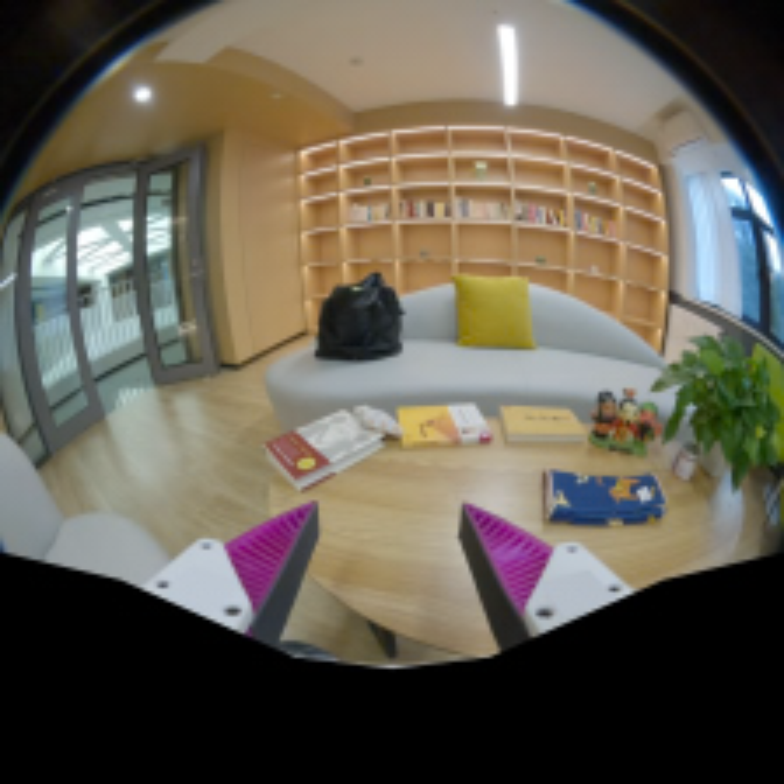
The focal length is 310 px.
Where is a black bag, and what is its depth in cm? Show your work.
Position in the image: (358, 320)
Endpoints: (358, 285), (358, 358)
Size in pixels = 358 - 285 = 73 px
Real size ≈ 30.6 cm
Depth = focal length × real size / size in pixels = 310 × 30.6 / 73 = 129.9 cm
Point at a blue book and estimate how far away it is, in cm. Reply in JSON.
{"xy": [603, 498], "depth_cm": 42.8}
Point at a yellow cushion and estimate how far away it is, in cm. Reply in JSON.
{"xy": [495, 313], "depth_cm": 142.1}
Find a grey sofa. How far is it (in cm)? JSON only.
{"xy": [456, 362], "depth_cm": 127.4}
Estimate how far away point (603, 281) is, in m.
2.399
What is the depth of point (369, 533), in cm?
44.0
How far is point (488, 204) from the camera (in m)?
2.410
